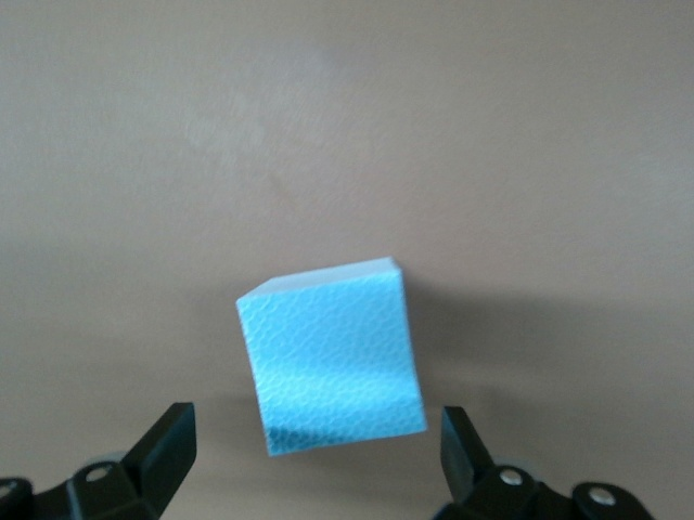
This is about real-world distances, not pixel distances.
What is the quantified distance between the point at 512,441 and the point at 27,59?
30.7 centimetres

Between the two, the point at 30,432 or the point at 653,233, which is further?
the point at 30,432

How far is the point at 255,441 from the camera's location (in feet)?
0.71

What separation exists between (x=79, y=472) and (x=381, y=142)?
6.63 inches

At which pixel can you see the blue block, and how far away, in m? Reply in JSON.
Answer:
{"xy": [331, 358], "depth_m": 0.148}

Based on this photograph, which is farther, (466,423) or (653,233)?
(653,233)

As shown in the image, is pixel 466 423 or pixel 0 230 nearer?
pixel 466 423

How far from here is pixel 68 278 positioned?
0.21 meters

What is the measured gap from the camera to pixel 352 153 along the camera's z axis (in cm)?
20.2

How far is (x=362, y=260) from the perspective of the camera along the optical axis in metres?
0.21

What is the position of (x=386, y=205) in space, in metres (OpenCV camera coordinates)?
(0.018, -0.027, 0.203)

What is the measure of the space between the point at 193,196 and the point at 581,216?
0.19m

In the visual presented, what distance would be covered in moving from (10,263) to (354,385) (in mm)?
192

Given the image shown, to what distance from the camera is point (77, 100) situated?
0.20m

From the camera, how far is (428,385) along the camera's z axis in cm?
21.0

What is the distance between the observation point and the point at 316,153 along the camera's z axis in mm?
203

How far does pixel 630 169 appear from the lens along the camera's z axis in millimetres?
198

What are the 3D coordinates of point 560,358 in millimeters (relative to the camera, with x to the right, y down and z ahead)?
(104, 48, 207)
